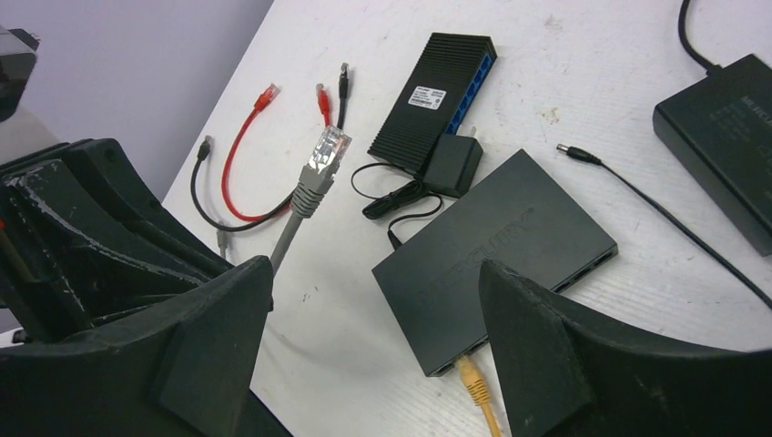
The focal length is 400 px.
If the power adapter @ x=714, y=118 were pushed a little toward the left edge of the frame, would it get farther from the centre?
=> no
If the wrist camera were remounted upside down, on which side of the gripper would the power adapter show up in its photos, left or right?
=> left
